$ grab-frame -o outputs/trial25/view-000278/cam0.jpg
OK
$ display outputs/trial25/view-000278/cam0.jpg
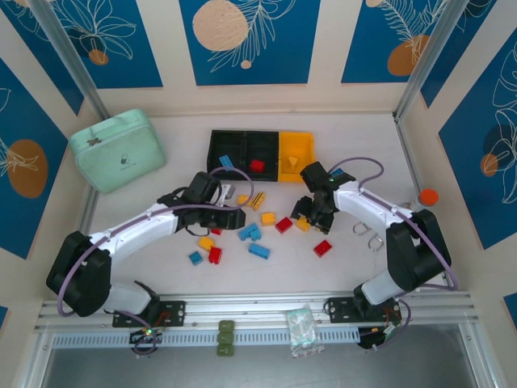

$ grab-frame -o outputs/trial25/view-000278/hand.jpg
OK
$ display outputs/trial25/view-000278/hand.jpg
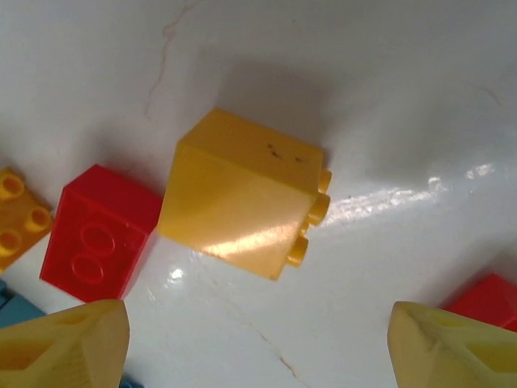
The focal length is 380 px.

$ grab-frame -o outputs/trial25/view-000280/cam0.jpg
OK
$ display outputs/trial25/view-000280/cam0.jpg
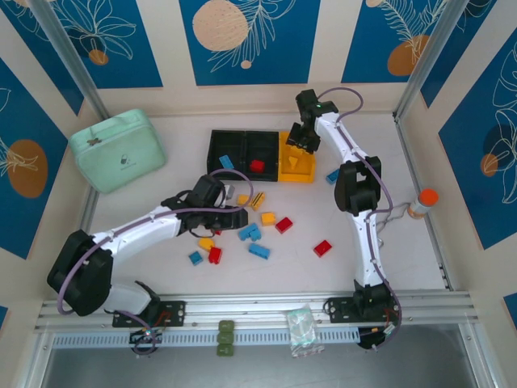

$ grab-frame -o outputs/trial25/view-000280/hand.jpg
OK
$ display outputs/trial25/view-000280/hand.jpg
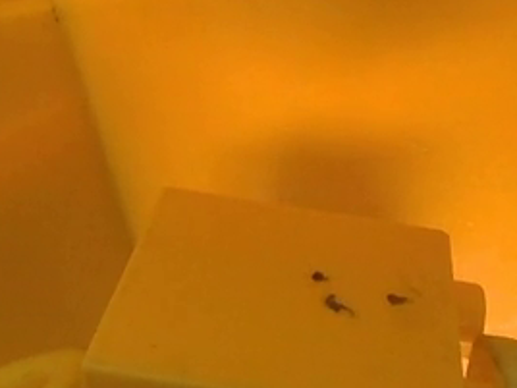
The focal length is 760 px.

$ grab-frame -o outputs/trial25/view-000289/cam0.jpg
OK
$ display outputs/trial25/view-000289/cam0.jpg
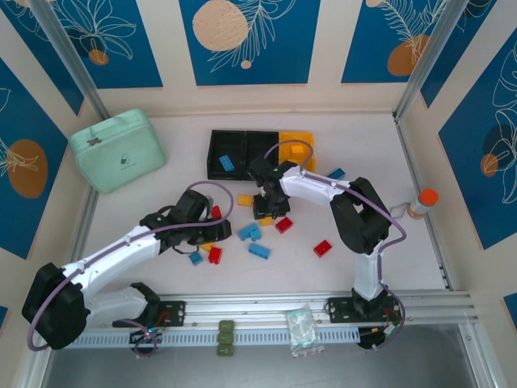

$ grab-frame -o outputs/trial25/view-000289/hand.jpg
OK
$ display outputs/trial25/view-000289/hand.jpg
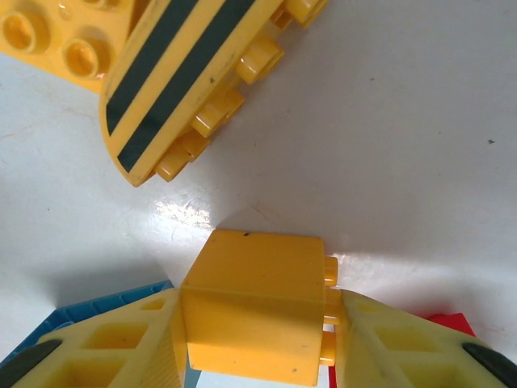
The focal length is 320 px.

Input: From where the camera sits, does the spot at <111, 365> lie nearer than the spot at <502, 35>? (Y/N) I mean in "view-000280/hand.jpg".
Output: Y
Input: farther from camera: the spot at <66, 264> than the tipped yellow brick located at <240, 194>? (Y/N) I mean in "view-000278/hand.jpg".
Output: Y
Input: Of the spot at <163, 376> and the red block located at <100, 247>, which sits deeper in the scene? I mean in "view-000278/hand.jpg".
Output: spot at <163, 376>
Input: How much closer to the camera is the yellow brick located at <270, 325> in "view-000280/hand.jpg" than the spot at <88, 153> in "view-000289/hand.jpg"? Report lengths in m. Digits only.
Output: 0.023
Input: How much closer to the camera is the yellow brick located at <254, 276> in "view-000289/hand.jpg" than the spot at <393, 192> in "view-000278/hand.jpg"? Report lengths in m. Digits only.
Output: 0.036
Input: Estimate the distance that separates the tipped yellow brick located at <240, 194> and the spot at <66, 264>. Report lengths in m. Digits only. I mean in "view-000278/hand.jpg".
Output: 0.082
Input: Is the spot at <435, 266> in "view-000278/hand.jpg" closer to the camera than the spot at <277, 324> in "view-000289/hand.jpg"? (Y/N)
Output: N
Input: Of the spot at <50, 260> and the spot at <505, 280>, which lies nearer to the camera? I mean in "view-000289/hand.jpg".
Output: spot at <505, 280>
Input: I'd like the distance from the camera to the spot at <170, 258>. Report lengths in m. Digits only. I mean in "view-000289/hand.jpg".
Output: 0.122
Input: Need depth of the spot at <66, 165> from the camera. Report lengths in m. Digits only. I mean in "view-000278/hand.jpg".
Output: 0.146
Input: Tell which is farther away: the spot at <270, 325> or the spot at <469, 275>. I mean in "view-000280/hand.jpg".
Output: spot at <469, 275>
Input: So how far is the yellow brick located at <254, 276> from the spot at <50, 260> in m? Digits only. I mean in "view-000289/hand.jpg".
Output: 0.097
